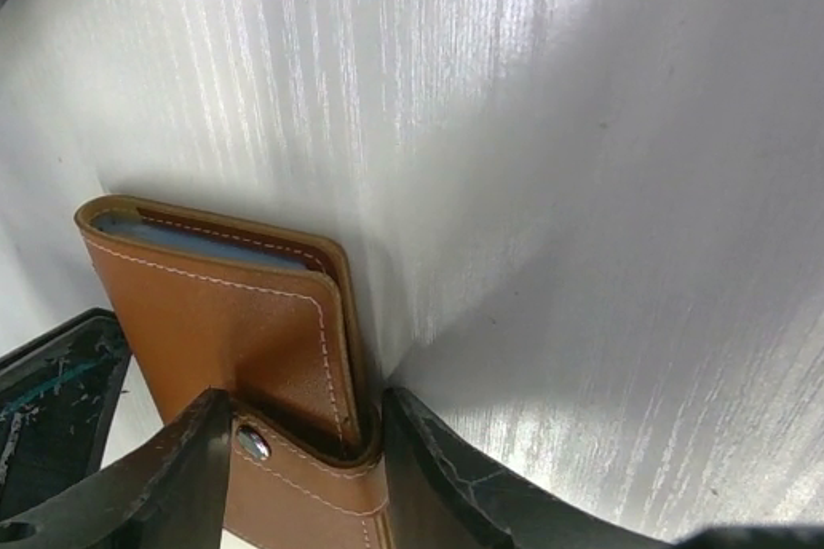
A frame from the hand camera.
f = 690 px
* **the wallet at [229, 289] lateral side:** Left.
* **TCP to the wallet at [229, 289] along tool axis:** 1.3 centimeters.
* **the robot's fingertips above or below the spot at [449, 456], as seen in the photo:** Above.
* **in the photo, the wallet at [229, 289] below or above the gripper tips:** Above.
